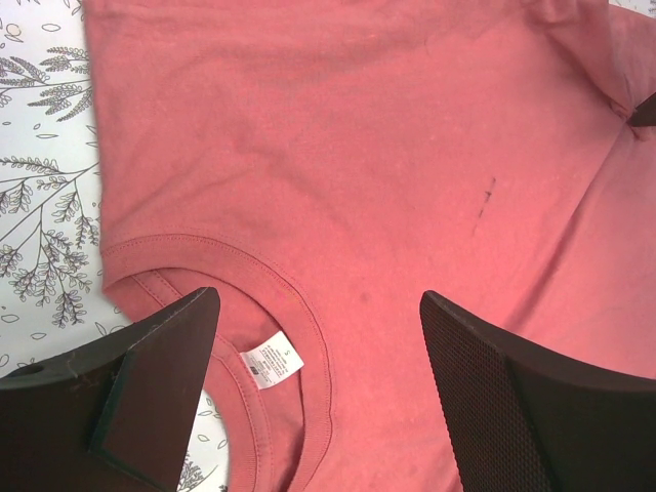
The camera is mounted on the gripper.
What's the extra depth of the spot at [311, 371] beyond the spot at [118, 41]? Measure in centimeters. Leave out the unit.
4.1
What's the extra depth of the spot at [271, 78] beyond the spot at [449, 347]? Measure in centimeters. Leave out the unit.
13.4
What's the extra depth of the spot at [495, 272] beyond the spot at [463, 313]? Measure in centimeters. Leave out the unit.
19.9
Find the distance between the spot at [27, 69] and the camera. Measure in centimeters. Leave out the unit.
20.0
Say how far the spot at [311, 371] is from the spot at [271, 78]. Measure in centimeters. Leave out the unit.
18.6
